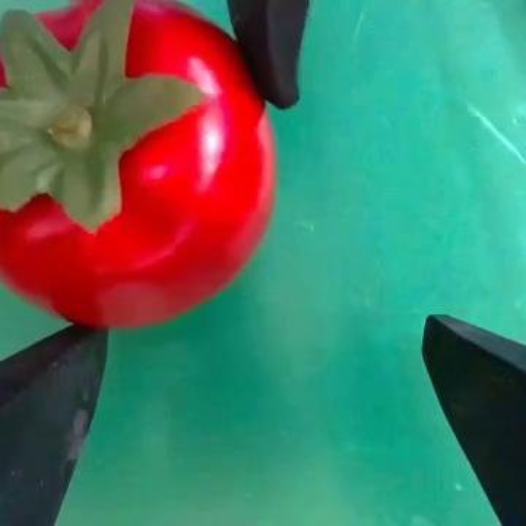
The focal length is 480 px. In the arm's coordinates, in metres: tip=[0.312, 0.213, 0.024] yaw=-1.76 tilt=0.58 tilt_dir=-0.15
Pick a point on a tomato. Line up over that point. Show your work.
Tomato: pixel (119, 275)
Where the gripper would land: (270, 348)
Gap right in the picture ≈ -0.032 m
Gap up in the picture ≈ 0.011 m
Picture right, in the arm's axes = (cos(yaw), sin(yaw)) = (cos(-1.76), sin(-1.76)) = (-0.188, -0.982)
Picture up, in the arm's axes = (-sin(yaw), cos(yaw)) = (0.982, -0.188)
Move = gap right · picture right + gap up · picture up = -0.032 · (-0.188, -0.982) + 0.011 · (0.982, -0.188) = (0.017, 0.029) m
Target = tip + move = (0.312, 0.213) + (0.017, 0.029) = (0.329, 0.242) m
Length of the move = √(0.017² + 0.029²) = 0.034 m
Lined up before moving (within 0.02 m)? 0.034 ≥ 0.02, so no
